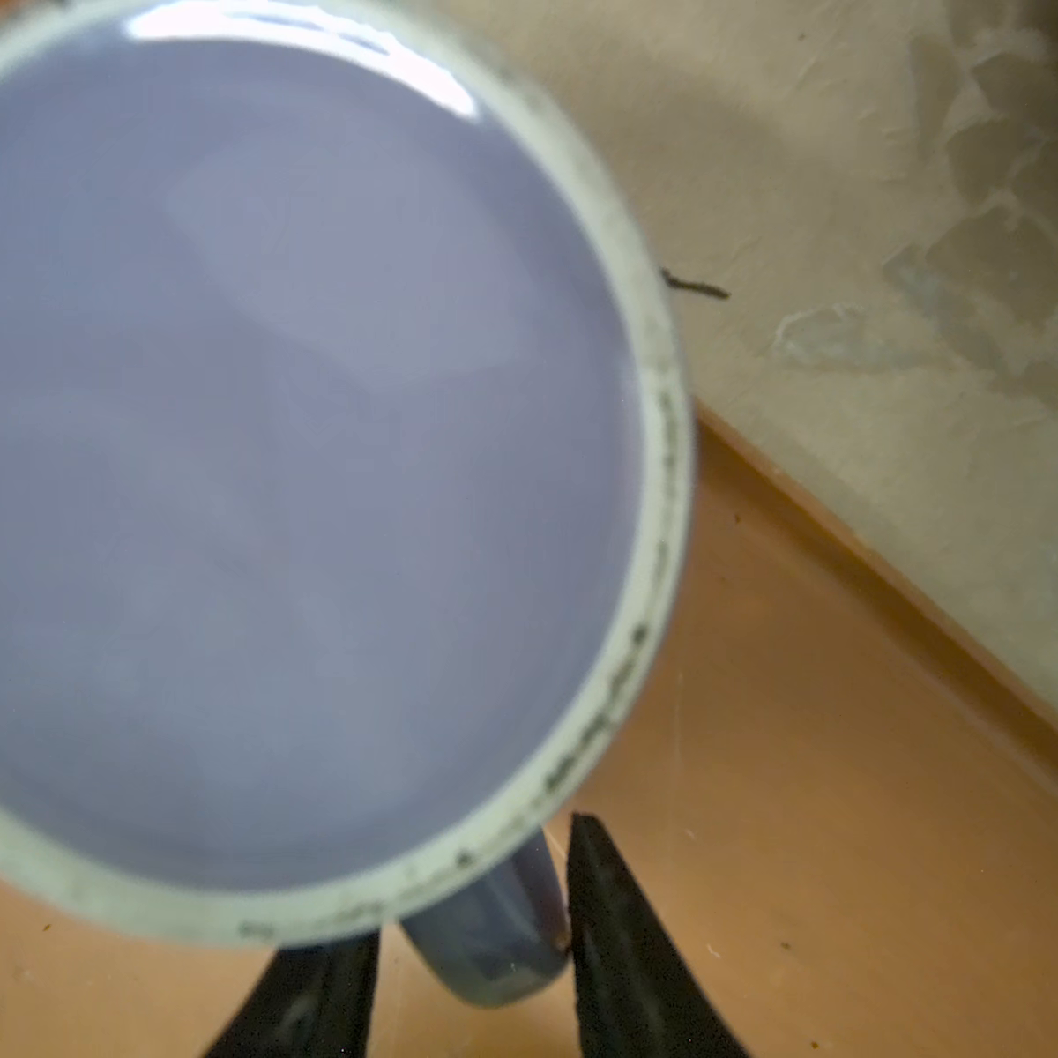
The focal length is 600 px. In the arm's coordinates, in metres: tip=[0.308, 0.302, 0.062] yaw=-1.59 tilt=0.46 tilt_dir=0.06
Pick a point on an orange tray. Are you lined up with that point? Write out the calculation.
Orange tray: pixel (919, 883)
Where the gripper would land: (477, 754)
Offset right in the image ≈ 0.100 m
Offset up in the image ≈ -0.027 m
Image right, in the arm's axes = (cos(yaw), sin(yaw)) = (cos(-1.59), sin(-1.59)) = (-0.019, -1.000)
Image up, in the arm's axes = (-sin(yaw), cos(yaw)) = (1.000, -0.019)
Move = offset right * image right + offset up * image up = 0.100 * (-0.019, -1.000) + (-0.027) * (1.000, -0.019) = (-0.029, -0.099) m
Goal = tip + move = (0.308, 0.302) + (-0.029, -0.099) = (0.279, 0.203) m
Length of the move = sqrt((-0.029)^2 + (-0.099)^2) = 0.103 m
Lined up (within 0.02 m)? 0.103 >= 0.02, so no
